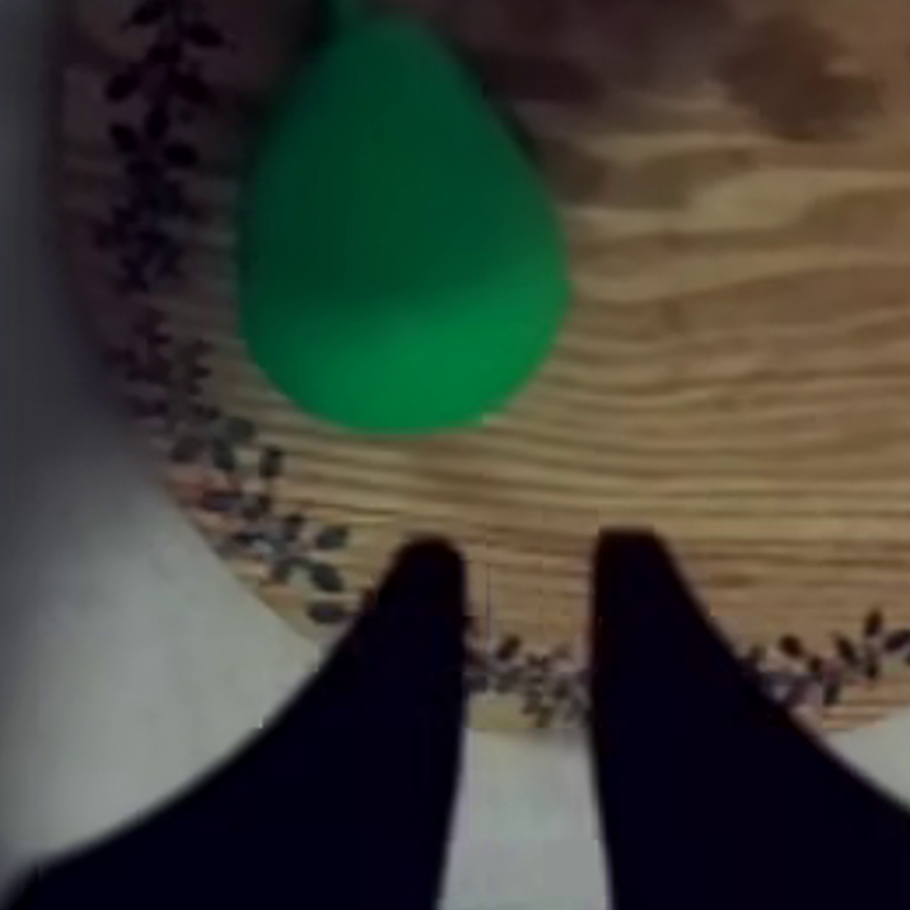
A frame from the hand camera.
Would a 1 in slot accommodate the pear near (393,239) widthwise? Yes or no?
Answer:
No.
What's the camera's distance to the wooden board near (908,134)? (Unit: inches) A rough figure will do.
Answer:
Approx. 12 in.
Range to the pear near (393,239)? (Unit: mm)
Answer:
Approx. 237 mm.
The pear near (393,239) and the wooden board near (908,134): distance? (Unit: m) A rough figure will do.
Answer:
Approx. 0.13 m.
